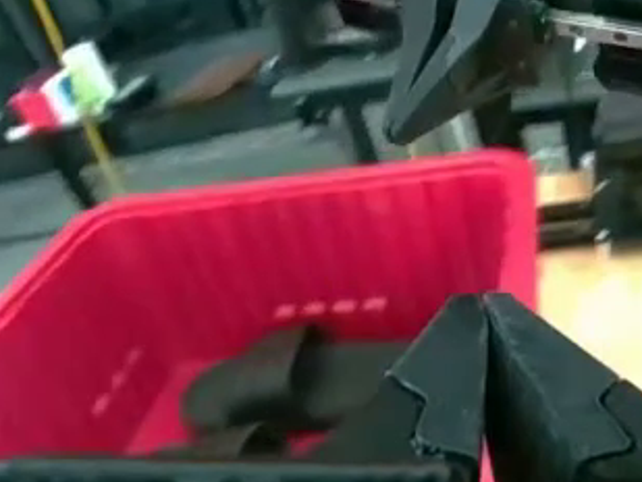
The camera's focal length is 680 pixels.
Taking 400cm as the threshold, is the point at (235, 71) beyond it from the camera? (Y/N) N
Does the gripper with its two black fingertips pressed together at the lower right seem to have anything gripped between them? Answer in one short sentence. No, its fingertips are closed against each other with nothing visible between them.
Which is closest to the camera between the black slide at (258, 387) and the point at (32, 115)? That would be the black slide at (258, 387).
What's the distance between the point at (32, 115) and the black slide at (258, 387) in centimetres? Just about 216cm.
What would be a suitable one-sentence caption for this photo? Dark slide sandals lie in a pinkish-red plastic bin beneath black robot grippers.
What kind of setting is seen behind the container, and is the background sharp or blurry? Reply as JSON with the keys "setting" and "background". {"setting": "indoor room with a grey floor and dark equipment", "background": "blurry"}
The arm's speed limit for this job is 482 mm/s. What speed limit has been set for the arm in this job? The arm's speed limit is 482 mm/s.
